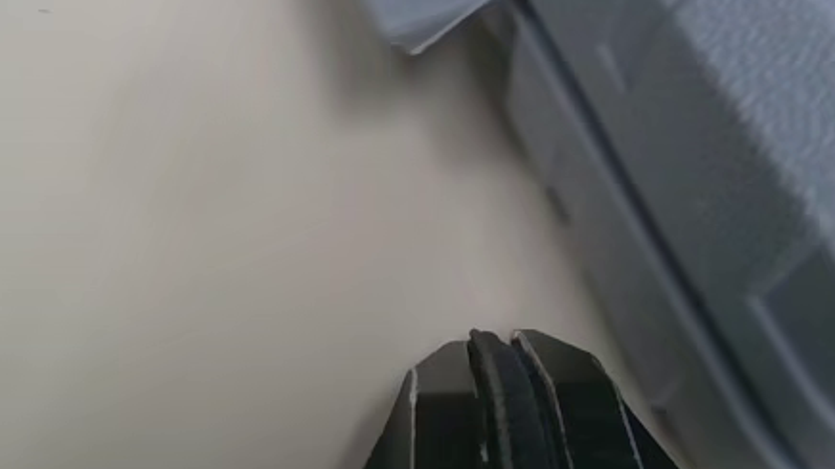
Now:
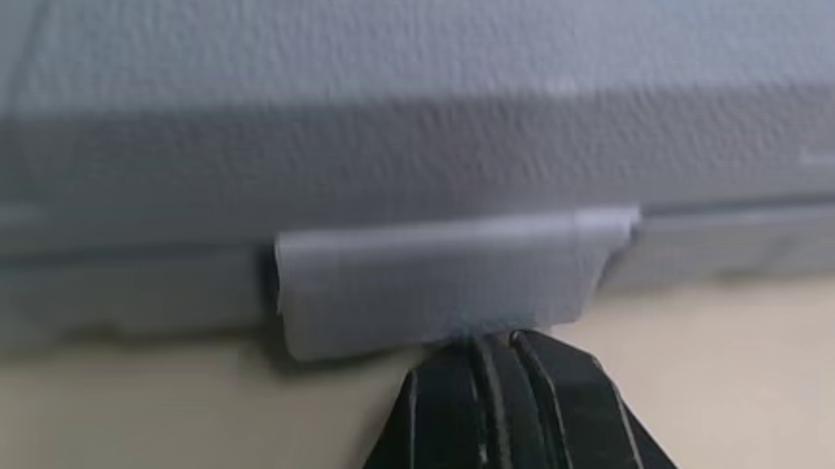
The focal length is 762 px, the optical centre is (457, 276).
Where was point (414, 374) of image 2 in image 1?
on the gripper
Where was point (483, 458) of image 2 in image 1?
on the gripper
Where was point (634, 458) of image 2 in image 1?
on the gripper
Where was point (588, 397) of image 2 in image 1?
on the gripper
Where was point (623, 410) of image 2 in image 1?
on the gripper
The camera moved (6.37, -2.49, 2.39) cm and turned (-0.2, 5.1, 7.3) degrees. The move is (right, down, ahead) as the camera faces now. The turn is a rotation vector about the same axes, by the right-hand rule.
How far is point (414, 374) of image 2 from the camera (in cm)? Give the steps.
Match in image 1: it moves with the camera, so can't triangulate
Depth ≈ 8.0 cm
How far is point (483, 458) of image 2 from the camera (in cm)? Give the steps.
Match in image 1: it moves with the camera, so can't triangulate
Depth ≈ 6.6 cm
